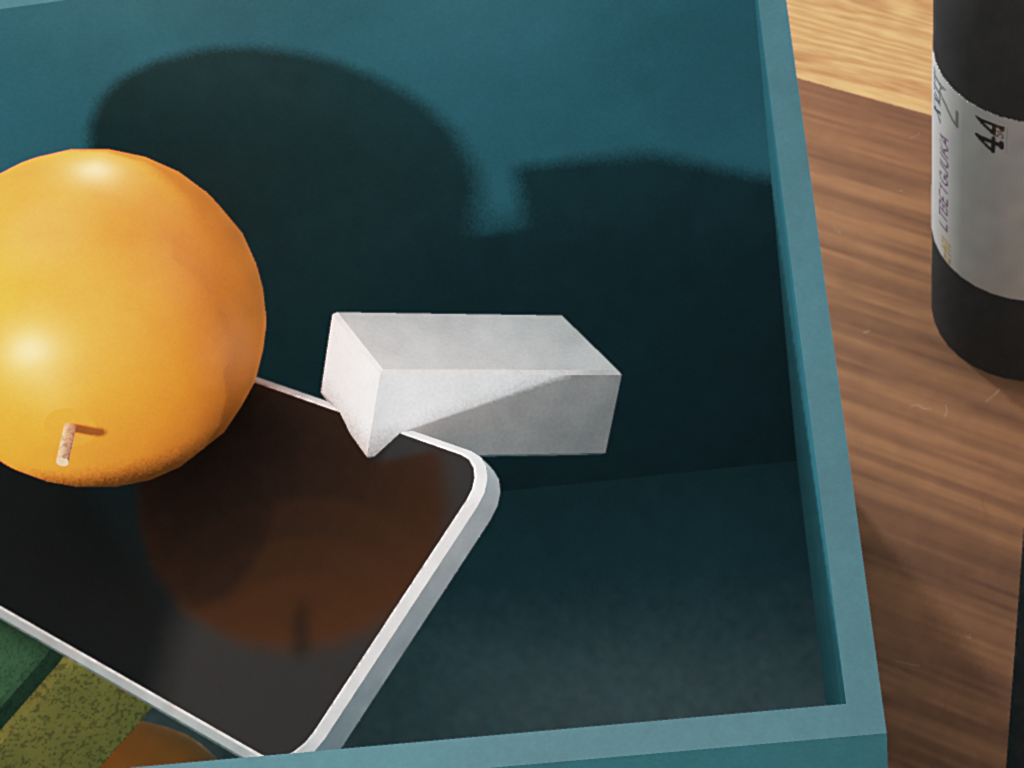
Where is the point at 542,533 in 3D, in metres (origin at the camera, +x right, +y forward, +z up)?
(0.009, 0.615, -0.045)

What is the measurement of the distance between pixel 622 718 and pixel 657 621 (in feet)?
0.10

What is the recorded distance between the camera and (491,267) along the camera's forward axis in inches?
21.20

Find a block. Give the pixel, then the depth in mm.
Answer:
(470, 382), 434 mm

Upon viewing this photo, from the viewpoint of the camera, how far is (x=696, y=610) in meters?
0.59

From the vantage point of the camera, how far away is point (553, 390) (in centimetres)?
44.3

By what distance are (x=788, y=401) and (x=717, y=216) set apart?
0.09 meters

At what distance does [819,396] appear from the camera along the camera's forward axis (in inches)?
14.41

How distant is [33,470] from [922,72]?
1.21 meters

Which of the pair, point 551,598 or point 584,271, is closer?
point 584,271

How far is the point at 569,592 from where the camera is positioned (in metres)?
0.60

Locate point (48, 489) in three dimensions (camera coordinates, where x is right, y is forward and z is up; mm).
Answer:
(-110, 489, -25)

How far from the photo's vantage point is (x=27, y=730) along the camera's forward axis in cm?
47.9

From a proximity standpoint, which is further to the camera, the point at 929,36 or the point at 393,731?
the point at 929,36

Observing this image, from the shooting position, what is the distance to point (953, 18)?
1.717 ft

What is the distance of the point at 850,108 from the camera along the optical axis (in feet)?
2.29

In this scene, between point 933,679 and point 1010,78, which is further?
point 933,679

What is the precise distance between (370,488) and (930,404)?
0.822 feet
